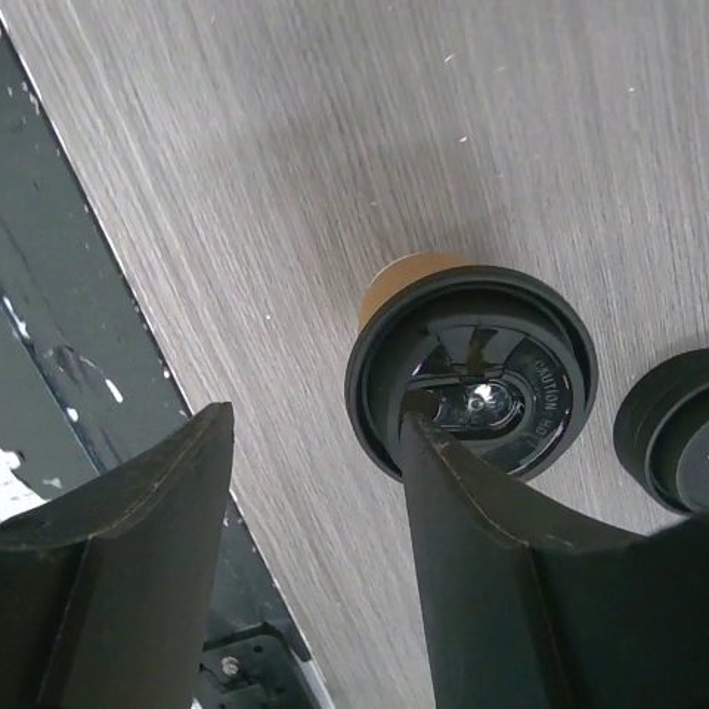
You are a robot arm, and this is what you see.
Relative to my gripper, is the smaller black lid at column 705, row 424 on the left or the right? Right
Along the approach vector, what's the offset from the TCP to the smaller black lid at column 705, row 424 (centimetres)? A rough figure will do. Approx. 7cm
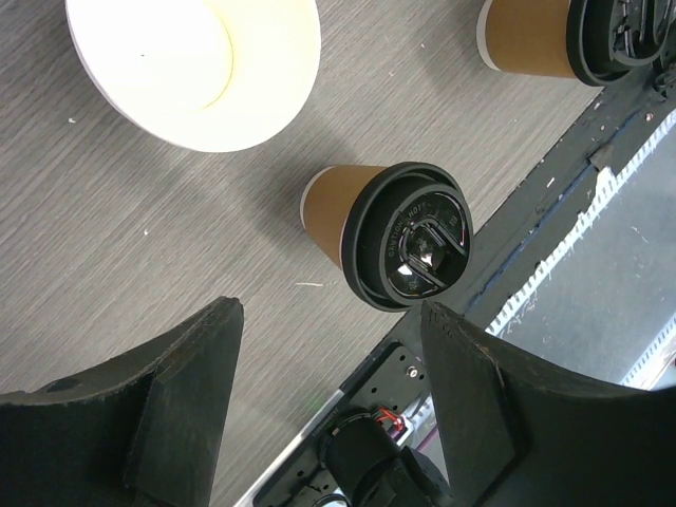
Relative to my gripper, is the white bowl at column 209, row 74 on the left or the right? Left
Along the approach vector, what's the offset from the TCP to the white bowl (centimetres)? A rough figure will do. Approx. 14cm
